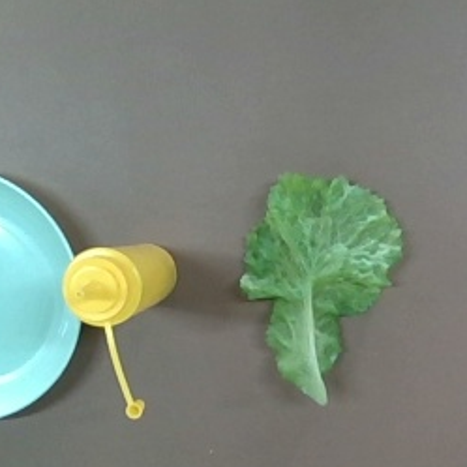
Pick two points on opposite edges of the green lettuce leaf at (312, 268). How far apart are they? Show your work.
True span ≈ 14.0 cm
Endpoints: (270, 346), (358, 186)
Apparent span = √((358 − 270)² + (346 − 186)²) = 183 px
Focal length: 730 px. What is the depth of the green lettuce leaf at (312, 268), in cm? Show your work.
Distance = focal length × true span ÷ apparent span = 730 × 14.0 ÷ 183 = 55.8 cm
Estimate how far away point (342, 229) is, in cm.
55.4
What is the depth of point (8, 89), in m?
0.55
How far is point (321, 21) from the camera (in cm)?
54.5
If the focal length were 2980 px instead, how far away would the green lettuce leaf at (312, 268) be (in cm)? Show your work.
Distance = focal length × true span ÷ apparent span = 2980 × 14.0 ÷ 183 = 228.0 cm
